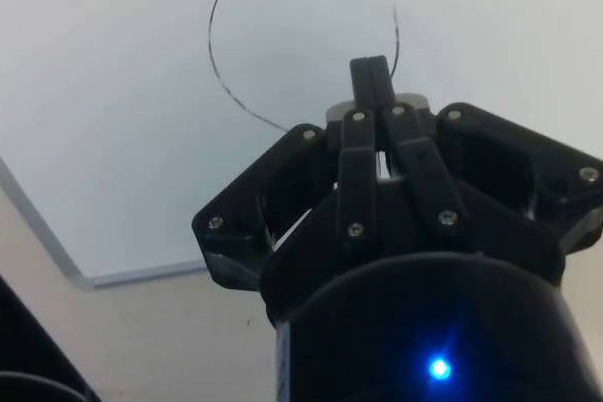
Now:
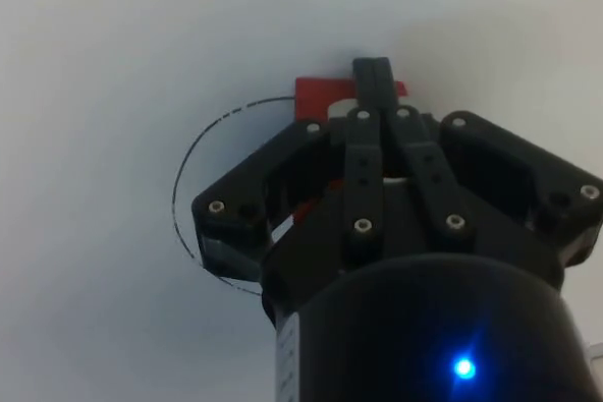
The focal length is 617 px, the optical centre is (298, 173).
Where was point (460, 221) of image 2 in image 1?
moved
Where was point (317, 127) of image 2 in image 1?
moved
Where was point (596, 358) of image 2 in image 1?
hidden
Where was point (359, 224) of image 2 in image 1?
moved
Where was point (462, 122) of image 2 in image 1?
moved
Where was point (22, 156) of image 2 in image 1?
out of view
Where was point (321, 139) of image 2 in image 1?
moved
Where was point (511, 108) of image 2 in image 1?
out of view
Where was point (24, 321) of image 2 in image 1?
[80, 123]
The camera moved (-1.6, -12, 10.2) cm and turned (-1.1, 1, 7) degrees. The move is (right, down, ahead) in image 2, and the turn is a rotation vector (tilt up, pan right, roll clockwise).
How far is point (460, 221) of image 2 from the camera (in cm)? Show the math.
Match in image 1: it moved, so can't triangulate
Estimated depth ≈ 13.4 cm
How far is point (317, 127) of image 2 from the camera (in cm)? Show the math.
Match in image 1: it moved, so can't triangulate
Estimated depth ≈ 18.9 cm
